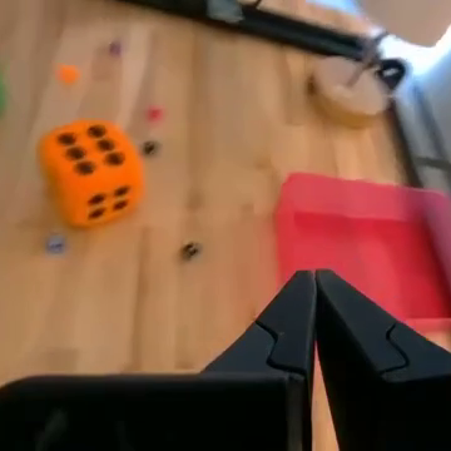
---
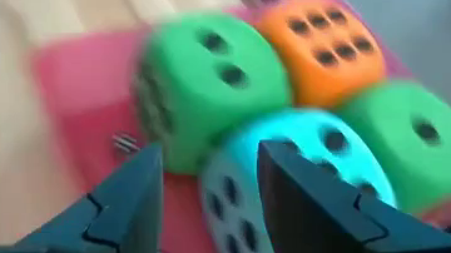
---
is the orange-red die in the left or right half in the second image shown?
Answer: Right
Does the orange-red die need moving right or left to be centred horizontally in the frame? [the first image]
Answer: Right
